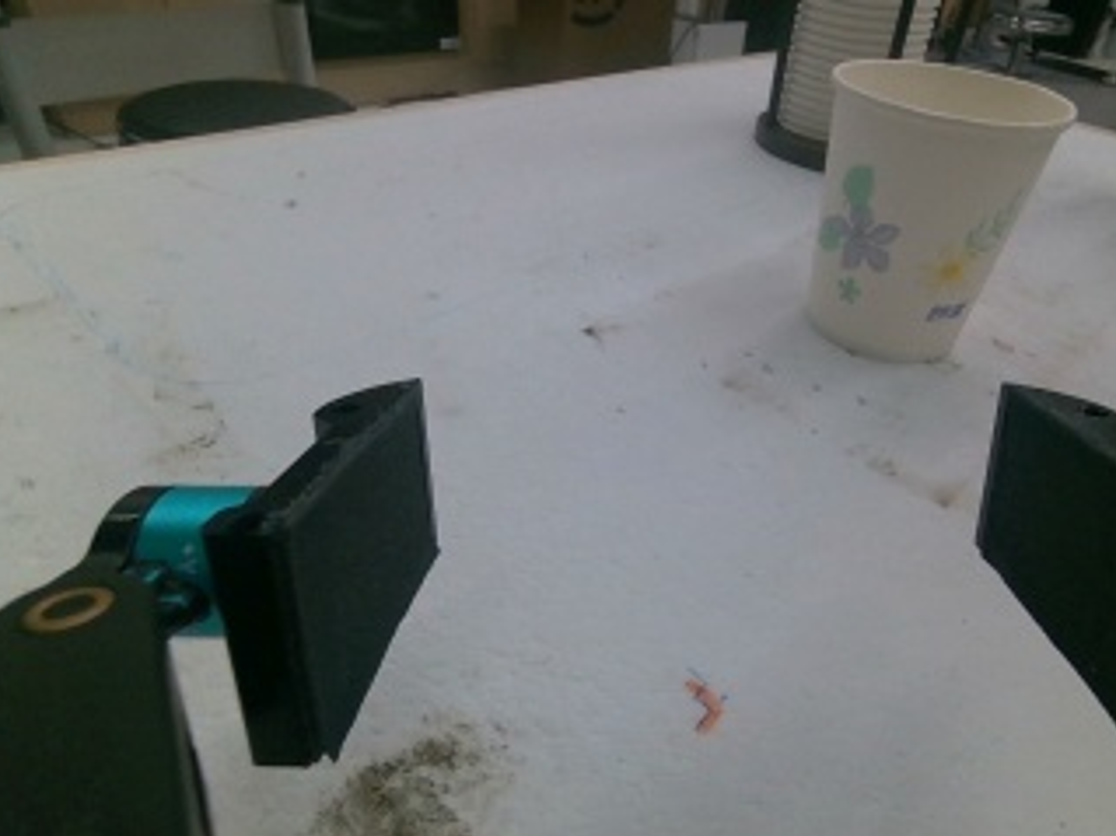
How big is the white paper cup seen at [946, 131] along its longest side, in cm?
close to 9.9 centimeters

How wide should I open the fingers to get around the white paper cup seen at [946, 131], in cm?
Somewhere near 5.6 centimeters.

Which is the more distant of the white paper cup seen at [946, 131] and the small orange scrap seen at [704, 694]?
The white paper cup is the farther one.

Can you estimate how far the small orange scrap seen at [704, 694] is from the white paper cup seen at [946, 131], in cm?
My estimate is 15.8 centimeters.

